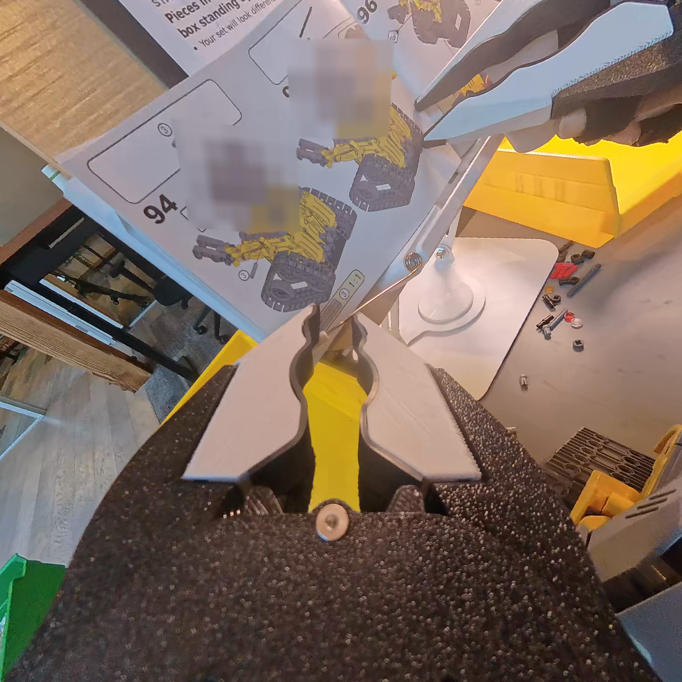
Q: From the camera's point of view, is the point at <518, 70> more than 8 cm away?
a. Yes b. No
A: a. Yes
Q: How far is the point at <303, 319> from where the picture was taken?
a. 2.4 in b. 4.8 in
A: b. 4.8 in
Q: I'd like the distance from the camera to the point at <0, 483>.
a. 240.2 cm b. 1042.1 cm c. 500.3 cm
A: a. 240.2 cm
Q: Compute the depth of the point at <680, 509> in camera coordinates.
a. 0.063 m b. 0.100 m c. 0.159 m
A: a. 0.063 m
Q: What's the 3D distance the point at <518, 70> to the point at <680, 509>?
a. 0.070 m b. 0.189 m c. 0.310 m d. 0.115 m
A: b. 0.189 m
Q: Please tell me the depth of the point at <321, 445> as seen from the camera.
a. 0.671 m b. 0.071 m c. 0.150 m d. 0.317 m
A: d. 0.317 m
